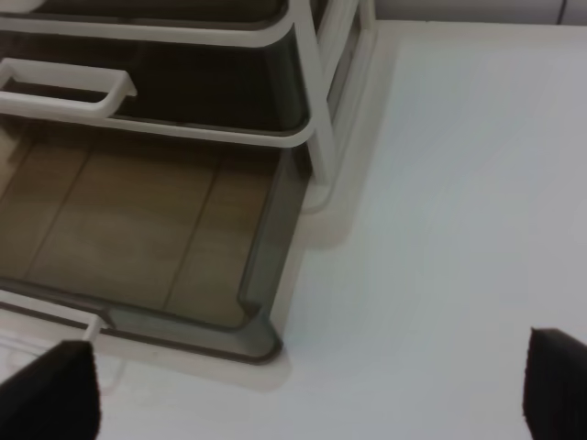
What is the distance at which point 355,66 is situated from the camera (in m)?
0.508

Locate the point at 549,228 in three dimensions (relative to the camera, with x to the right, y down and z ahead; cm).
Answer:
(18.7, 0.6, 41.6)

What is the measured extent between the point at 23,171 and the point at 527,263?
44.6 centimetres

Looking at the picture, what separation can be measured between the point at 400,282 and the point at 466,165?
11.7 centimetres

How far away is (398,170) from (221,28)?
21.5cm

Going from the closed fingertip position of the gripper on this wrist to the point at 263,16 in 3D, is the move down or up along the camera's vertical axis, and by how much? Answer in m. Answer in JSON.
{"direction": "up", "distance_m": 0.136}

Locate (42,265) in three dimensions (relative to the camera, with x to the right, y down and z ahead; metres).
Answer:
(-0.216, 0.038, 0.482)

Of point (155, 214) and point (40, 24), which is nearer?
point (40, 24)

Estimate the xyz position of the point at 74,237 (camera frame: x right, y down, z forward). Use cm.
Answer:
(-19.2, 1.5, 48.8)

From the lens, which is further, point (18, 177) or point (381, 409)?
point (18, 177)

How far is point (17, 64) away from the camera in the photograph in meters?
0.393

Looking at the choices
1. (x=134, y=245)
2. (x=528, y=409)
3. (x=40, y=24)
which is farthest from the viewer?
(x=134, y=245)

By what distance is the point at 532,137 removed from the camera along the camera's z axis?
1.499 feet

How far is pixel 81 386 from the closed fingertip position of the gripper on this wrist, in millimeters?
45

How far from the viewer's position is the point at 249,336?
362 mm

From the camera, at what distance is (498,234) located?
419 mm

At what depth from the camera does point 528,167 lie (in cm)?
44.4

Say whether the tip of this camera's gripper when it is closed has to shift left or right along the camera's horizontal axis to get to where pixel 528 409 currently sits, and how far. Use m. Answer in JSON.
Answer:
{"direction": "right", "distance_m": 0.042}

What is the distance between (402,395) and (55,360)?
305 millimetres

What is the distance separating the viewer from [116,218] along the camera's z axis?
488 millimetres

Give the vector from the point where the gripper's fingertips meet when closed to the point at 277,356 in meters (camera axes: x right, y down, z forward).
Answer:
(-0.015, 0.066, 0.278)

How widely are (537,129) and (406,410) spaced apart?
251 millimetres

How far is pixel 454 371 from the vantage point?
1.231ft

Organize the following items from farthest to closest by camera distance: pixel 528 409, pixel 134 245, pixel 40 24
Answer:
pixel 134 245 → pixel 40 24 → pixel 528 409

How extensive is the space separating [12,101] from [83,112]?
6.6 centimetres

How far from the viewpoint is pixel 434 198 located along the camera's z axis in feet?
1.447
